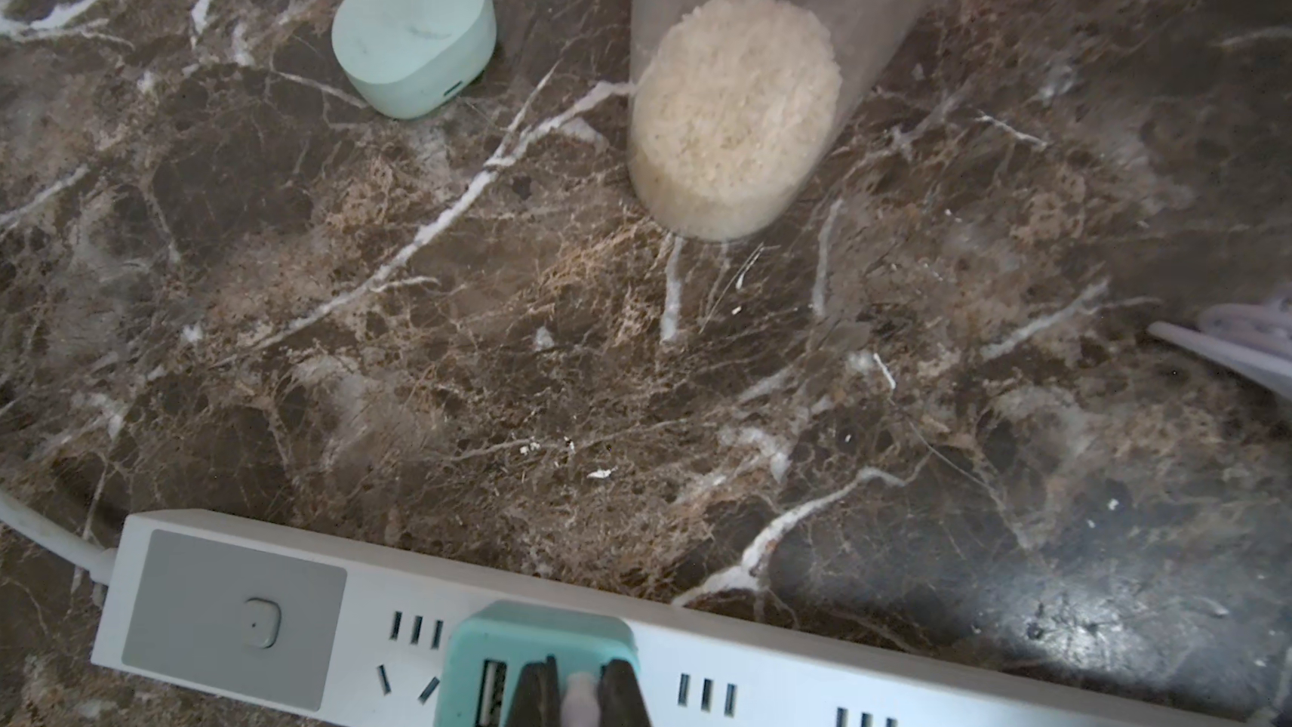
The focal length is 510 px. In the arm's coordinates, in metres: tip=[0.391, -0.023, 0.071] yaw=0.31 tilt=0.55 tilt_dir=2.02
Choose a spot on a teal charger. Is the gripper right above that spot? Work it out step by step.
Teal charger: at (536, 633)
Going straight down, the gripper lands at: (573, 686)
Gap right in the image ≈ -0.009 m
Gap up in the image ≈ 0.005 m
Image right, in the arm's axes = (cos(yaw), sin(yaw)) = (cos(0.31), sin(0.31)) = (0.952, 0.305)
Image up, in the arm's axes = (-sin(yaw), cos(yaw)) = (-0.305, 0.952)
Move = gap right × image right + gap up × image up = -0.009 × (0.952, 0.305) + 0.005 × (-0.305, 0.952) = (-0.010, 0.002) m
New position = tip + move = (0.391, -0.023) + (-0.010, 0.002) = (0.381, -0.021) m
Length of the move = √((-0.010)² + 0.002²) = 0.010 m
Lined up (within 0.02 m)? 0.010 < 0.02, so yes
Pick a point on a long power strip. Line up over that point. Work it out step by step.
Long power strip: at (781, 677)
Going straight down, the gripper lands at: (573, 686)
Gap right in the image ≈ 0.053 m
Gap up in the image ≈ -0.018 m
Image right, in the arm's axes = (cos(yaw), sin(yaw)) = (cos(0.31), sin(0.31)) = (0.952, 0.305)
Image up, in the arm's axes = (-sin(yaw), cos(yaw)) = (-0.305, 0.952)
Move = gap right × image right + gap up × image up = 0.053 × (0.952, 0.305) + (-0.018) × (-0.305, 0.952) = (0.056, -0.001) m
New position = tip + move = (0.391, -0.023) + (0.056, -0.001) = (0.447, -0.024) m
Length of the move = √(0.056² + (-0.001)²) = 0.056 m
Lined up to begin with (within 0.02 m)? 0.056 ≥ 0.02, so no
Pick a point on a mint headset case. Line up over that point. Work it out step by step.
Mint headset case: at (412, 33)
Going straight down, the gripper lands at: (573, 686)
Gap right in the image ≈ -0.060 m
Gap up in the image ≈ 0.175 m
Image right, in the arm's axes = (cos(yaw), sin(yaw)) = (cos(0.31), sin(0.31)) = (0.952, 0.305)
Image up, in the arm's axes = (-sin(yaw), cos(yaw)) = (-0.305, 0.952)
Move = gap right × image right + gap up × image up = -0.060 × (0.952, 0.305) + 0.175 × (-0.305, 0.952) = (-0.110, 0.148) m
New position = tip + move = (0.391, -0.023) + (-0.110, 0.148) = (0.281, 0.125) m
Length of the move = √((-0.110)² + 0.148²) = 0.184 m
Lined up to begin with (within 0.02 m)? 0.184 ≥ 0.02, so no
